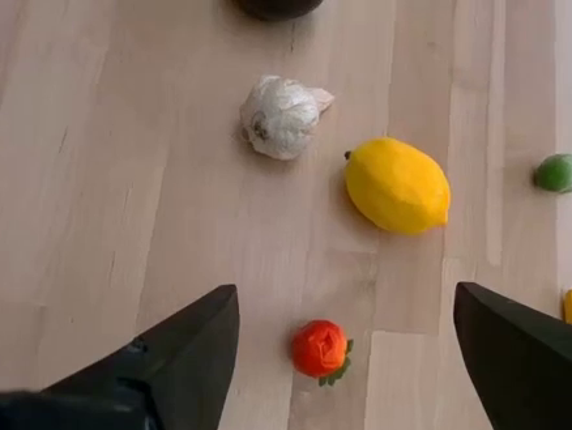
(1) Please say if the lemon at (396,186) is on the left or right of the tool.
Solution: Compared with the jaws, the lemon at (396,186) is off to the right.
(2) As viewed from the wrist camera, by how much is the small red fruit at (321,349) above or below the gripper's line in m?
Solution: In the tool frame, the small red fruit at (321,349)'s up/down displacement from the approach line is 0.082 meters down.
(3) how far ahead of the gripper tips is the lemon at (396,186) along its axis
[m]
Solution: In the pointing direction, the distance still to close between the jaws and the lemon at (396,186) is 0.140 meters.
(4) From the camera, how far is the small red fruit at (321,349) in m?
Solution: From where the picture was taken, the small red fruit at (321,349) is about 0.228 meters away.
